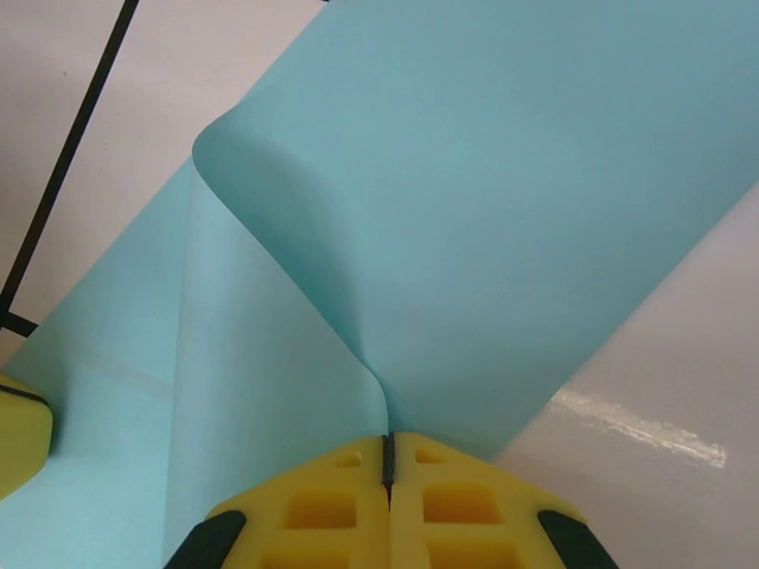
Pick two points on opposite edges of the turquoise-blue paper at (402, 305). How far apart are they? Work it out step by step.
True span ≈ 9.6 cm
Opposite edges: (212, 124), (525, 422)
Apparent span = sqrt((525 - 212)^2 + (422 - 124)^2) = 432 px
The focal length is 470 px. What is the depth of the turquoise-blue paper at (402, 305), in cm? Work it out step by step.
Depth = focal length * true span / apparent span = 470 * 9.6 / 432 = 10.4 cm
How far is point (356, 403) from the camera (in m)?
0.10
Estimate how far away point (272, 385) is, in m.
0.10
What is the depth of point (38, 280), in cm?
11.3
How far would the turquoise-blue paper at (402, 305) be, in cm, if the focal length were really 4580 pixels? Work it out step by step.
Depth = focal length * true span / apparent span = 4580 * 9.6 / 432 = 101.8 cm
